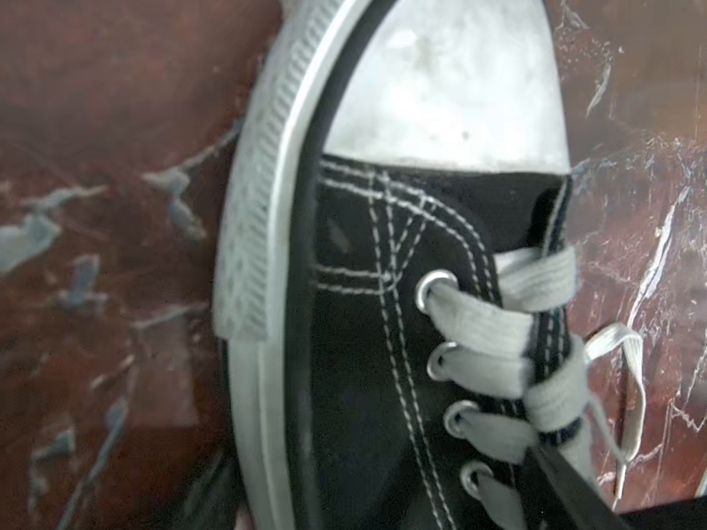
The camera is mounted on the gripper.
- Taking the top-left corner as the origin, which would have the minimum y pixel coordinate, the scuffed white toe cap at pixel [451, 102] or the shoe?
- the scuffed white toe cap
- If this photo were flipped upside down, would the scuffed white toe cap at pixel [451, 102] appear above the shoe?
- no
